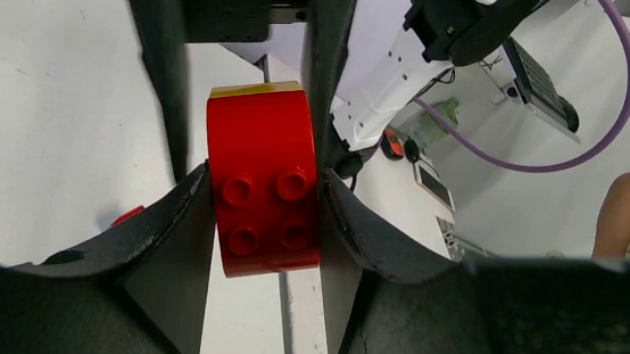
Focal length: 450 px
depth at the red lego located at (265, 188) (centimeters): 13.1
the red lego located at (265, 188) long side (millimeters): 58
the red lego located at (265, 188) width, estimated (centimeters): 3.0
